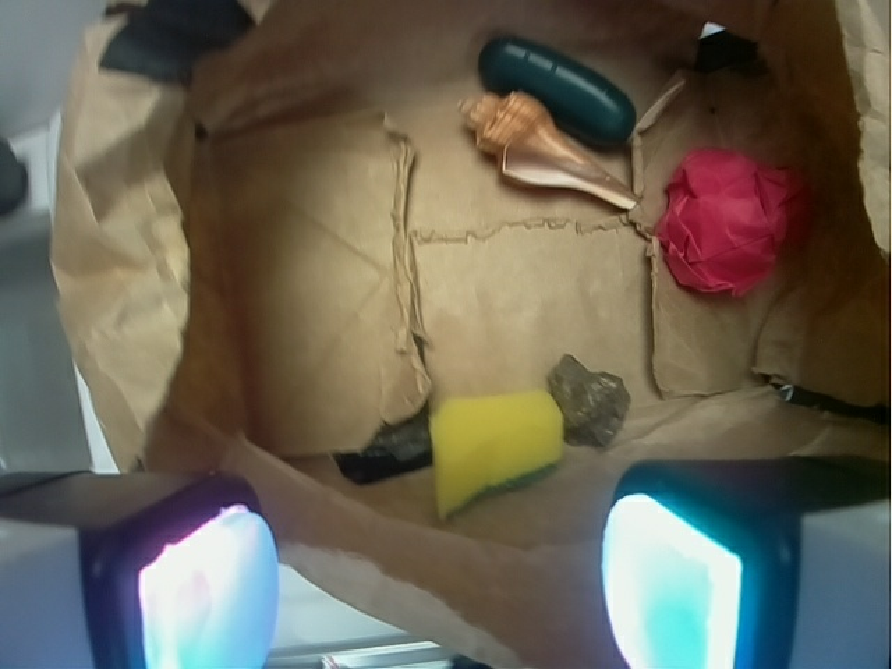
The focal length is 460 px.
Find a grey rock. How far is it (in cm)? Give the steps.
Pixel: (593, 400)
Opposite edges: (549, 390), (621, 422)
Size in the image = sqrt((621 - 549)^2 + (422 - 390)^2) = 79 px
Real size: about 3.2 cm
Depth = focal length * real size / size in the image = 460 * 3.2 / 79 = 18.6 cm
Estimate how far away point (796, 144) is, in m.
0.177
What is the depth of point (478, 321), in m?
0.207
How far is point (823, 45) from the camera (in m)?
0.124
